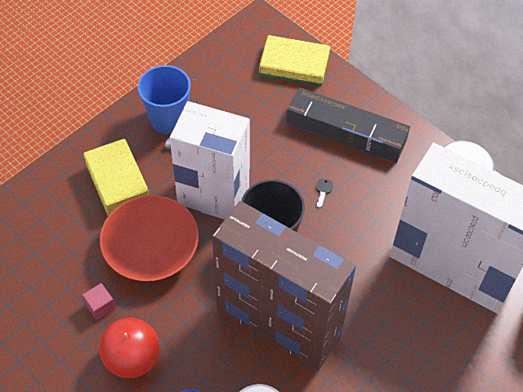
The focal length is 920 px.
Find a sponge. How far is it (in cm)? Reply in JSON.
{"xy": [294, 60], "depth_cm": 143.3}
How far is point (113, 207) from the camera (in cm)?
128.7
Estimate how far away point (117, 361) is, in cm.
113.4
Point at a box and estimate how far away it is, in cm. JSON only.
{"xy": [462, 227], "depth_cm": 112.9}
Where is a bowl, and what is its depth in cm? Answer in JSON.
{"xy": [149, 238], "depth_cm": 128.8}
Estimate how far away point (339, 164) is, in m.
1.362
